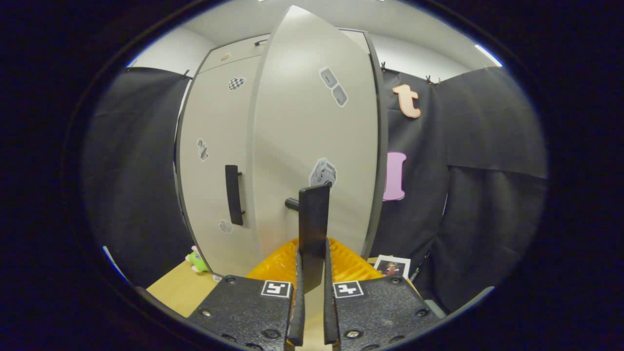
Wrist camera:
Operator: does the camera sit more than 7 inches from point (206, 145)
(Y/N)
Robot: Y.
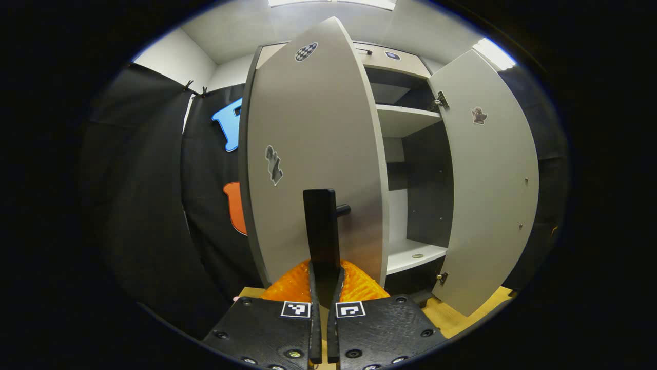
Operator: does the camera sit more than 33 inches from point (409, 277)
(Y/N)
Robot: N.
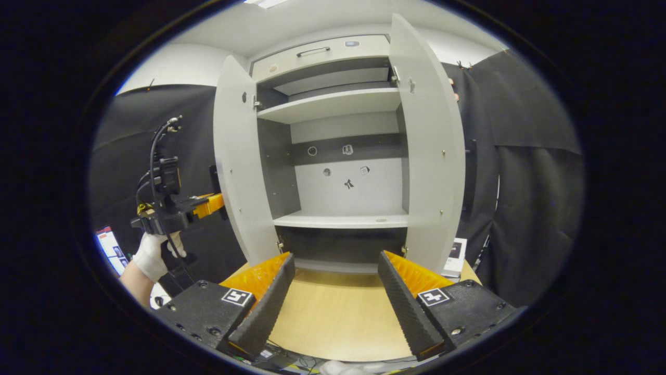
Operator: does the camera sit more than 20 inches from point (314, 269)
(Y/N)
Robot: Y.
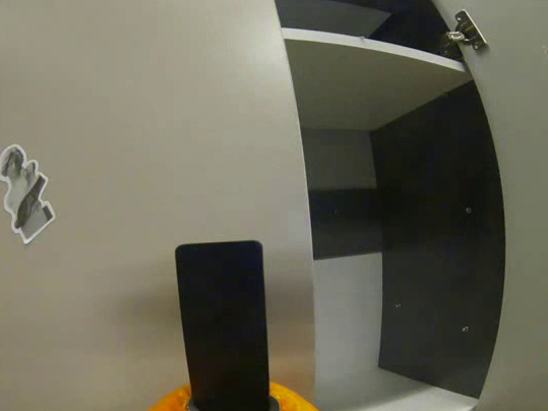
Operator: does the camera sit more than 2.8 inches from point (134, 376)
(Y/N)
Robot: Y.
